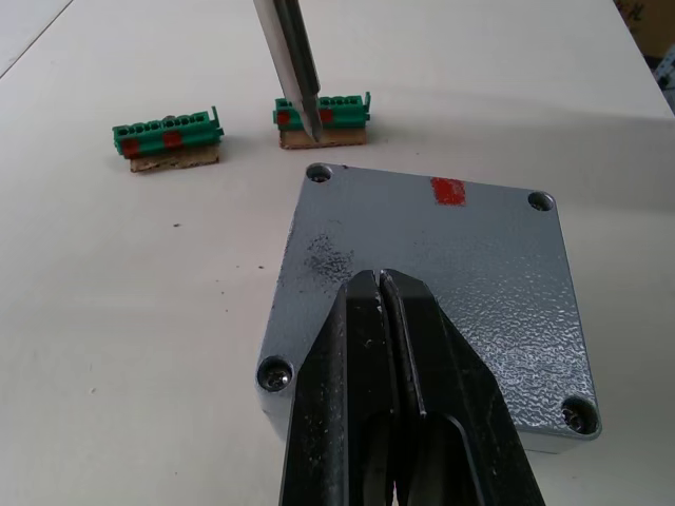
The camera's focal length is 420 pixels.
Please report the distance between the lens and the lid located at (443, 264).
Around 11.2 cm
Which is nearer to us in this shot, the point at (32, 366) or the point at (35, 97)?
The point at (32, 366)
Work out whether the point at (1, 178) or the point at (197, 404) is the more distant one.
The point at (1, 178)
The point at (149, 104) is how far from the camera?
Around 22.7 cm
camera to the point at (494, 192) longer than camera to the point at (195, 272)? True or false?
False
